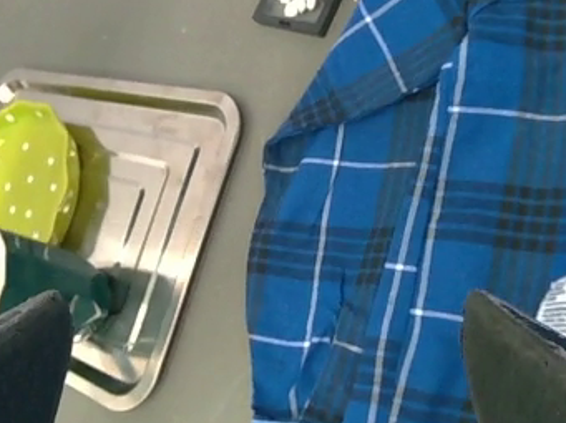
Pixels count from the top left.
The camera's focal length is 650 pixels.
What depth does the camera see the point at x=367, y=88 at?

43.9 centimetres

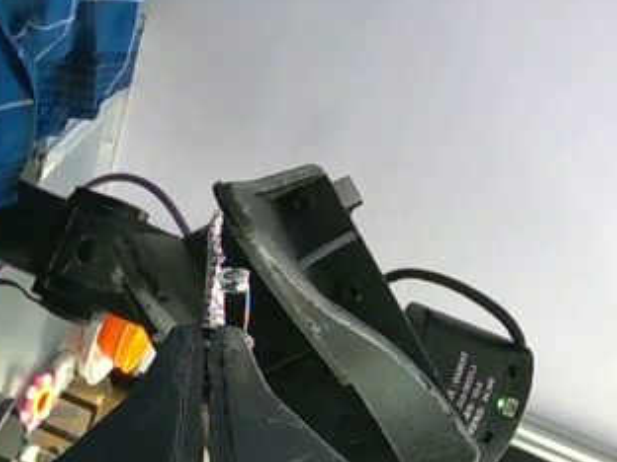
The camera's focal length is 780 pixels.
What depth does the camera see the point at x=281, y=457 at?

8.2 centimetres

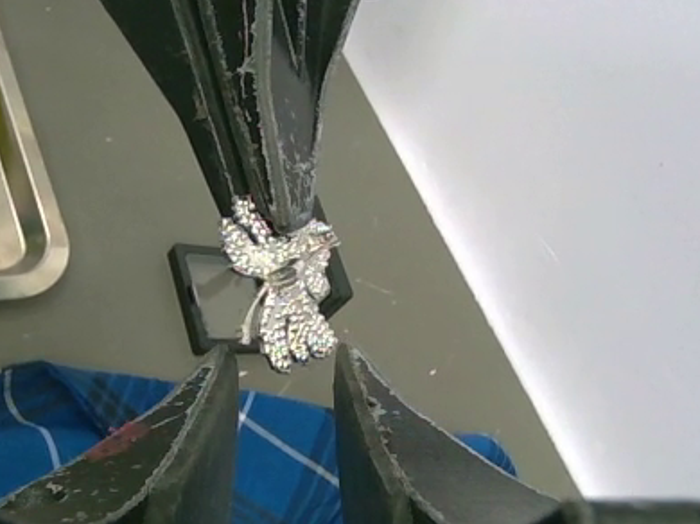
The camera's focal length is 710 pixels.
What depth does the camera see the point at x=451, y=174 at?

69.1 centimetres

